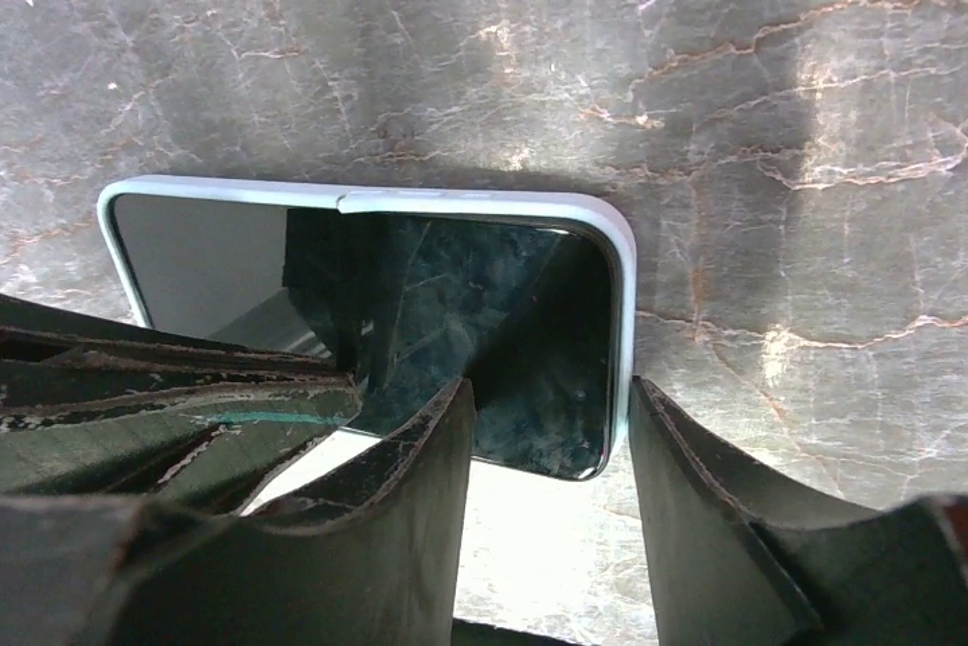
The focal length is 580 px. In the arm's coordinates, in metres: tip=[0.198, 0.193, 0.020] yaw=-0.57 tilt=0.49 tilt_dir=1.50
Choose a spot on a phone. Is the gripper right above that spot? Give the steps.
Phone: pixel (433, 285)
Going straight down, the gripper lands at: (551, 392)
Gap right in the picture ≈ -0.030 m
Gap up in the picture ≈ 0.027 m
Picture right, in the arm's axes = (cos(yaw), sin(yaw)) = (cos(-0.57), sin(-0.57)) = (0.842, -0.540)
Picture up, in the arm's axes = (-sin(yaw), cos(yaw)) = (0.540, 0.842)
Move = gap right × picture right + gap up × picture up = -0.030 × (0.842, -0.540) + 0.027 × (0.540, 0.842) = (-0.011, 0.039) m
Target = tip + move = (0.198, 0.193) + (-0.011, 0.039) = (0.187, 0.232) m
Distance to move = √((-0.011)² + 0.039²) = 0.041 m
Lined up (within 0.02 m)? 0.041 ≥ 0.02, so no
